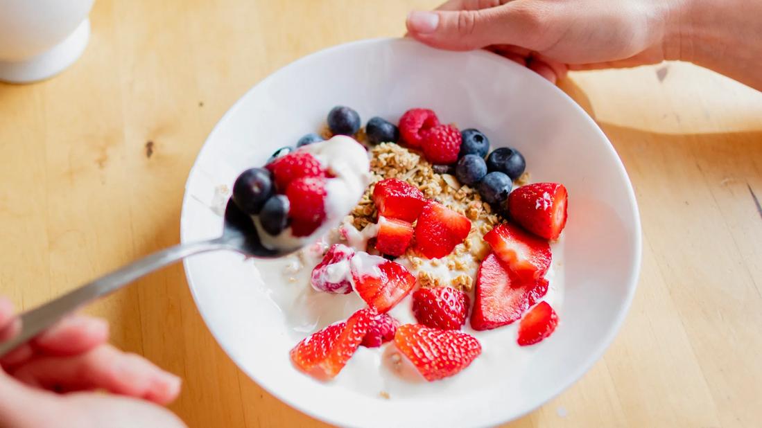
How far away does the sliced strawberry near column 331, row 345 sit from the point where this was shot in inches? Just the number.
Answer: 13.2
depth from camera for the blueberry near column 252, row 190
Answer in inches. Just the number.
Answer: 12.2
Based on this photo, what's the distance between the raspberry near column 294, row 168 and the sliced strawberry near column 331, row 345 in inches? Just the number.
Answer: 2.6
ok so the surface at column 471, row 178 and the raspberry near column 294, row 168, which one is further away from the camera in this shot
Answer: surface at column 471, row 178
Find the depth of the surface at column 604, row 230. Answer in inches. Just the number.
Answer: 14.4
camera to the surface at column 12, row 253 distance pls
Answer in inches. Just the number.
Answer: 14.9
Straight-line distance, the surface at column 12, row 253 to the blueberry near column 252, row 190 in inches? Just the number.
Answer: 5.1
